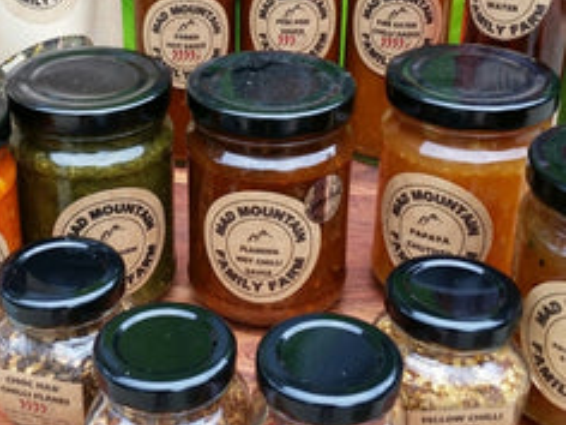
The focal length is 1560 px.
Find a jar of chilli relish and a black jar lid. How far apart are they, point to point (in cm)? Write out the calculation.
Jar of chilli relish: at (269, 183), depth ~ 59.0 cm
Black jar lid: at (471, 87), depth ~ 59.8 cm
Gap across the image ~ 8.5 cm
Depth gap = 59.8 - 59.0 = 0.8 cm
Straight-line distance = sqrt(gap across the image**2 + depth gap**2) = sqrt(8.5**2 + 0.8**2) = 8.5 cm
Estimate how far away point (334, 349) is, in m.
0.54
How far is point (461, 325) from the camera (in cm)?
53.7
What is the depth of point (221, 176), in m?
0.60
